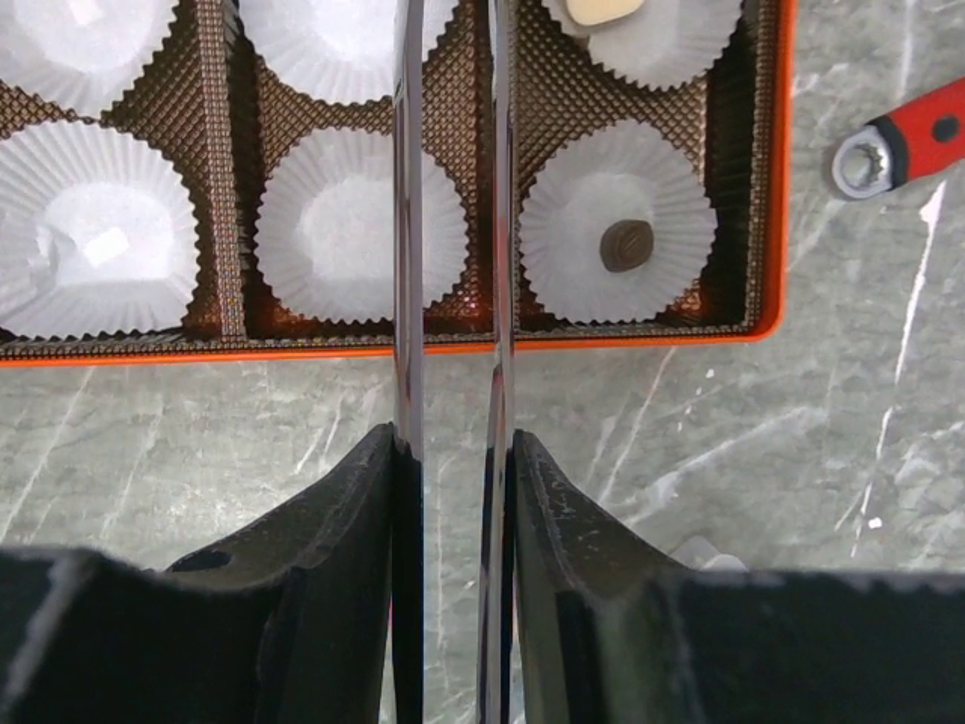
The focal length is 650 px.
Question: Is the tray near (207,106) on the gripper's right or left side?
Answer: left

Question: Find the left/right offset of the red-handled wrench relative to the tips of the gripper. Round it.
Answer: 9 inches right

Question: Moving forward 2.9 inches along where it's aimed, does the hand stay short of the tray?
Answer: yes

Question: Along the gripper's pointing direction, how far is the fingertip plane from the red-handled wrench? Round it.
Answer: 8 inches

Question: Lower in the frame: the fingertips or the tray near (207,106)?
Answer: the fingertips

